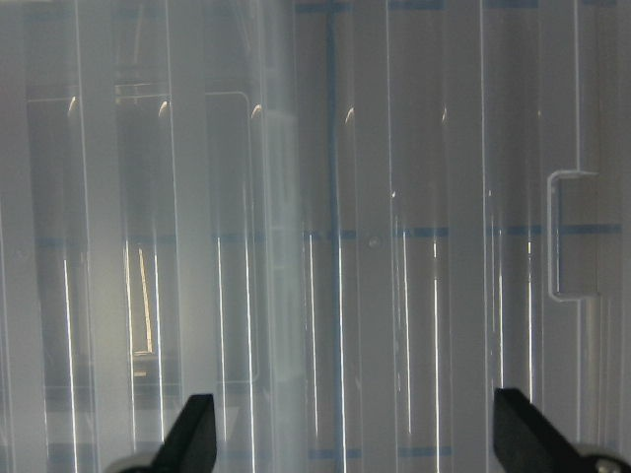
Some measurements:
**Question:** Where along the depth axis is the spot at [89, 261], counting from the camera? A rough figure will do.
**Answer:** I'd estimate 483 millimetres.

**Question:** Depth to the spot at [177, 330], please. A rough figure will do.
**Answer:** Approximately 487 millimetres.

**Question:** How far apart are the spot at [270, 436] and the spot at [563, 51] in real space, point to point? A rough figure will do.
**Answer:** It comes to 518 millimetres.

**Question:** What's the camera's distance to the spot at [406, 395]? A rough figure will do.
**Answer:** Around 494 millimetres.

**Question:** What's the as-the-crow-flies distance from the spot at [607, 86] to the spot at [177, 330]? A rough figure will do.
**Answer:** About 529 millimetres, straight-line.

**Question:** Can you tell how far the spot at [607, 86] is from the camera? A rough figure will do.
**Answer:** The depth is 484 millimetres.

**Question:** Distance from the spot at [406, 395] to the spot at [58, 49]? A rough figure will do.
**Answer:** Best guess: 520 millimetres.

